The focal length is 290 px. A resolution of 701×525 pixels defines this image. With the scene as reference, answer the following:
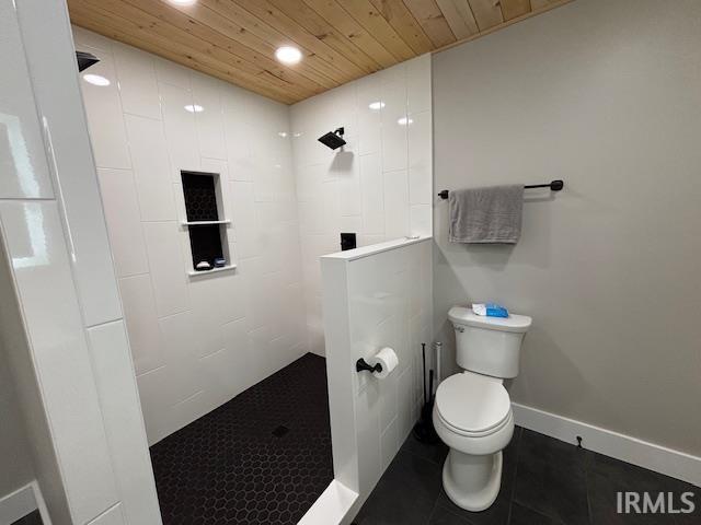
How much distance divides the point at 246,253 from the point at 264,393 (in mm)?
1096

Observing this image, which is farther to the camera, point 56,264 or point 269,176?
point 269,176

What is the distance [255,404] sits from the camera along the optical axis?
6.99 feet

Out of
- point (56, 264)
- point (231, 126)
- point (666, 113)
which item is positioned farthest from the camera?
point (231, 126)

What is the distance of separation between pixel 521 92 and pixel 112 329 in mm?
2030

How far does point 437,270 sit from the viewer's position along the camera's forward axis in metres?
2.00

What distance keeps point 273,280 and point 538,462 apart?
2126 millimetres

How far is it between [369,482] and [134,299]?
5.30 feet

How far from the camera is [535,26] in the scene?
1507 millimetres

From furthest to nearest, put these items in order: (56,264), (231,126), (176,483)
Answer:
(231,126), (176,483), (56,264)

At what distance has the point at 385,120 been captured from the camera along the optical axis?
79.8 inches

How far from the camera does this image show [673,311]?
1398 mm

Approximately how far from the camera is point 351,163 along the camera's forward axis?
2238mm

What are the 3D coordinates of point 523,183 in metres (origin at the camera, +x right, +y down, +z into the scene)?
(0.98, -0.45, 1.64)

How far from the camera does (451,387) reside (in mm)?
1559

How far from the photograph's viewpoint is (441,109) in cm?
183

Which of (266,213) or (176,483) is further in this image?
(266,213)

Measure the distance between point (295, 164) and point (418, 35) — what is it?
4.47ft

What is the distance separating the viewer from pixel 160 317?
1.78 meters

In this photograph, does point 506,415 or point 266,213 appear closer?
point 506,415

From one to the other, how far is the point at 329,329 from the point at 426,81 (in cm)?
165

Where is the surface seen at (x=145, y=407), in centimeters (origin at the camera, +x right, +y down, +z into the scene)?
(-121, 86, 172)

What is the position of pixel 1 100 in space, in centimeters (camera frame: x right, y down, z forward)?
(-48, -23, 40)
